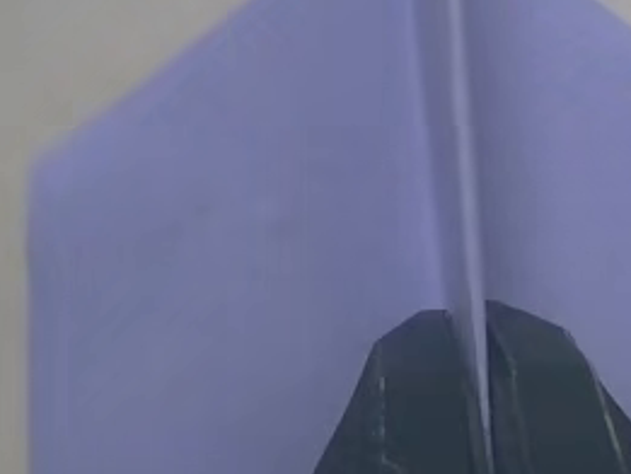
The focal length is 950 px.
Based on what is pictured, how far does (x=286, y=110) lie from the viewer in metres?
0.132

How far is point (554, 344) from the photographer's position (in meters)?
0.078

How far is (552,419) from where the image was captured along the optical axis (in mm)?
70

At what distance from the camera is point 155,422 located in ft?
0.357

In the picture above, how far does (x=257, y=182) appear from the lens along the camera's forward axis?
0.124 m

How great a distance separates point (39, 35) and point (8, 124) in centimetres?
1.9

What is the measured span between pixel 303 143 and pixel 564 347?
0.191ft

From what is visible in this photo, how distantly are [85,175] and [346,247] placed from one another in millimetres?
38

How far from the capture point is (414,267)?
0.114 meters

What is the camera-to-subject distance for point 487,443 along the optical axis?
0.071 m

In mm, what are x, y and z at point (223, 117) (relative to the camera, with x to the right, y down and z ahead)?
(-13, -17, 133)

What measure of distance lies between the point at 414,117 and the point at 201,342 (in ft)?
0.139

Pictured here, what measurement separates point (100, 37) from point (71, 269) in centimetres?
4.9

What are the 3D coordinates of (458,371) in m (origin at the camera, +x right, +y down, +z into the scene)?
(0.012, 0.011, 0.077)

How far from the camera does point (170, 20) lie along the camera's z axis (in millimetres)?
154

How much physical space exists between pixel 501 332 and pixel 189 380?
0.044 m

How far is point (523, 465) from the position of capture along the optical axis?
0.221 ft

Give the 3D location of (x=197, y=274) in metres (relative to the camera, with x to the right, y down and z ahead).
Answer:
(-0.014, 0.005, 0.117)
